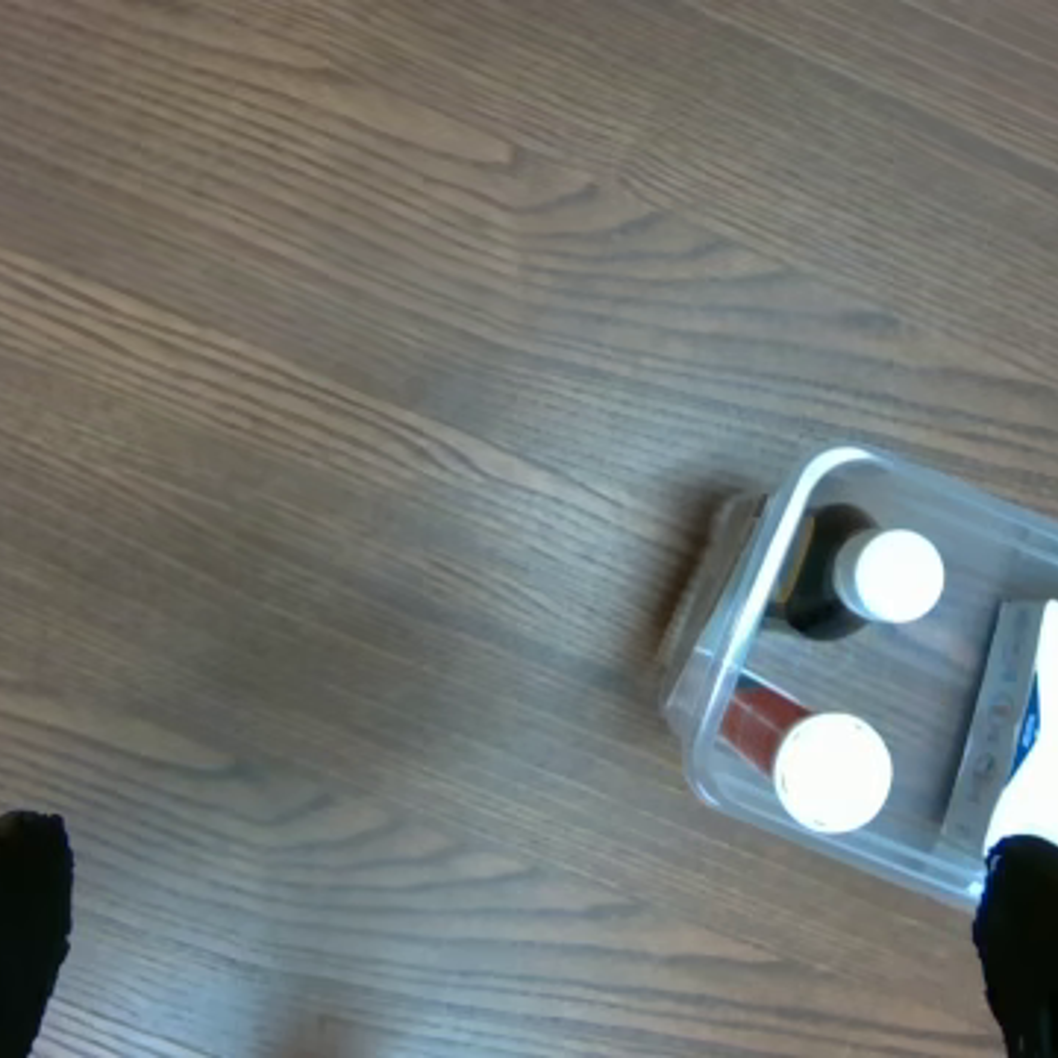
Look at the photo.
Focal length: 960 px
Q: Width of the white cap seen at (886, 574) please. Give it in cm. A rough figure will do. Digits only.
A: 3
